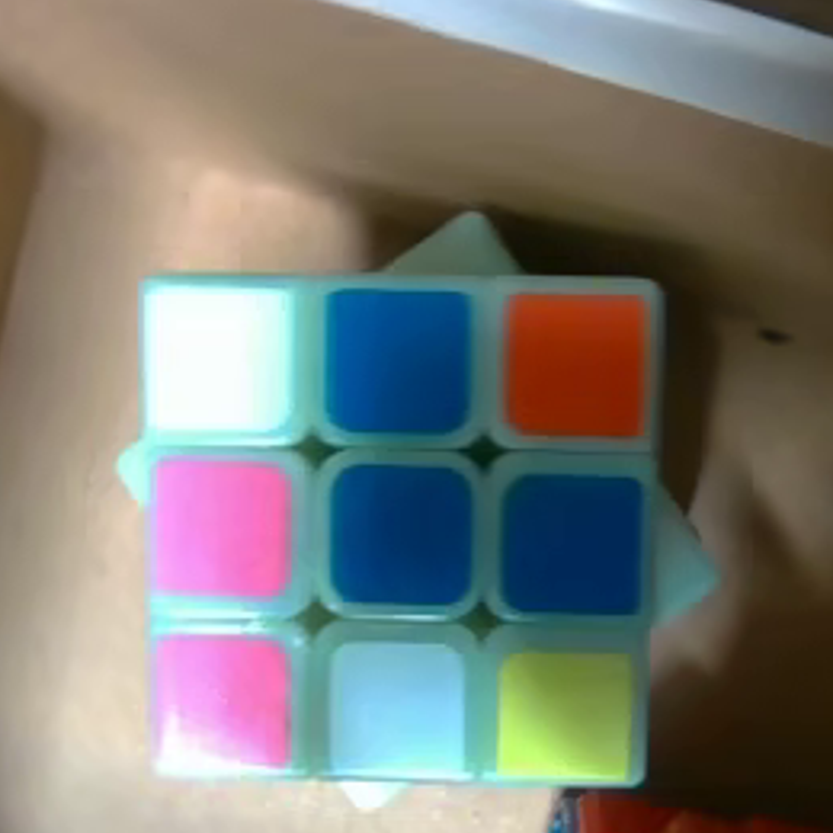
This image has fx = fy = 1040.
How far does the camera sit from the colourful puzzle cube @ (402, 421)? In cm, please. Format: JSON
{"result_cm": 11.4}
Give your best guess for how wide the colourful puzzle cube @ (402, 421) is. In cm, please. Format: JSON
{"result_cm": 5.6}
